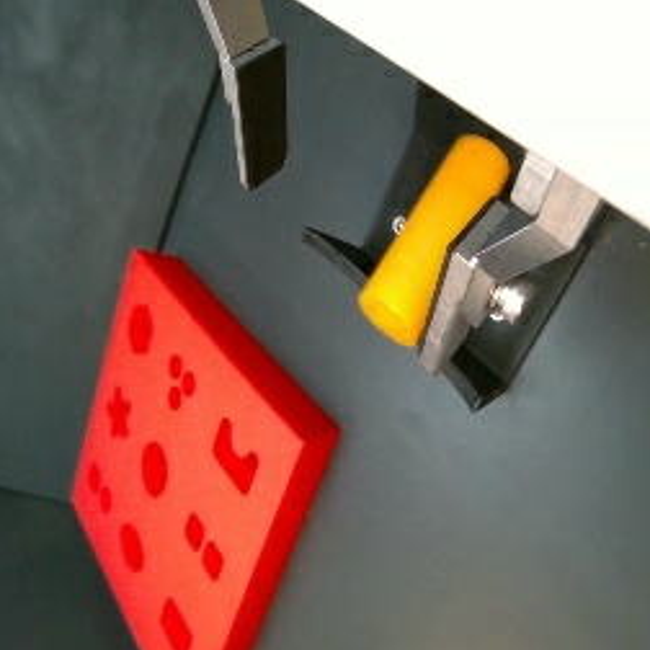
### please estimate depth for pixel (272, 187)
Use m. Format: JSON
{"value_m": 0.349}

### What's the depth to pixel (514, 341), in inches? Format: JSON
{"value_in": 9.4}

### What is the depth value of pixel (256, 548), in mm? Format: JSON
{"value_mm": 286}

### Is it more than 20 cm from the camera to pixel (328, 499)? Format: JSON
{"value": true}

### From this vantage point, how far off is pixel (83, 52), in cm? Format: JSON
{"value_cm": 35.6}

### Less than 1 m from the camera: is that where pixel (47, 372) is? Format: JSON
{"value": true}

